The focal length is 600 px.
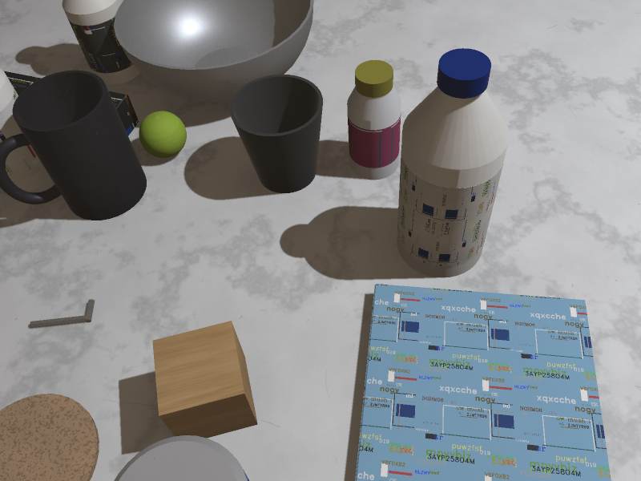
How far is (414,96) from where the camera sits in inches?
23.42

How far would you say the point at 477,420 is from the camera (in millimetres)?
381

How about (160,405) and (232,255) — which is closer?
(160,405)

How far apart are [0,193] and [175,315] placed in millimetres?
230

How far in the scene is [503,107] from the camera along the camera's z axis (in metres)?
0.58

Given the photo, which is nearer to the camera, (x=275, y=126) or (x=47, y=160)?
(x=47, y=160)

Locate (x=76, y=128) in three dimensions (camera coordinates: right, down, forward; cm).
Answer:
(-18.2, -8.4, 44.8)

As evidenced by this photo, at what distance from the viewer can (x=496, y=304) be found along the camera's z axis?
1.415 feet

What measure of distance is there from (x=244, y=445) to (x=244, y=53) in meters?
0.43

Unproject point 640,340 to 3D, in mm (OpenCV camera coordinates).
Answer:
(225, 70, 421)

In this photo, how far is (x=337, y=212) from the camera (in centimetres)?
51.2

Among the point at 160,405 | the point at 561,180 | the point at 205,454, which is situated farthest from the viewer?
the point at 561,180

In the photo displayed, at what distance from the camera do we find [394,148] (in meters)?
0.51

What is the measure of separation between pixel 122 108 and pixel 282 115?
0.16 meters

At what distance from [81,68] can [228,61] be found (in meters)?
0.17

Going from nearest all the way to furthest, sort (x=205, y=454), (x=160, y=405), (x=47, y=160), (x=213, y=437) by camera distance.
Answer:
1. (x=205, y=454)
2. (x=160, y=405)
3. (x=213, y=437)
4. (x=47, y=160)

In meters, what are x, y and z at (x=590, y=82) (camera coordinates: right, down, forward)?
(0.265, -0.155, 0.589)

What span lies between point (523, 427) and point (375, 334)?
0.11 meters

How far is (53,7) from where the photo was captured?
74.5 cm

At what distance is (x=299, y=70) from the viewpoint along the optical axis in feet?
2.08

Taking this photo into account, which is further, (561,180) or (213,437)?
(561,180)

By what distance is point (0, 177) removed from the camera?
0.47m

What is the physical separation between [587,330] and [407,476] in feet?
0.53
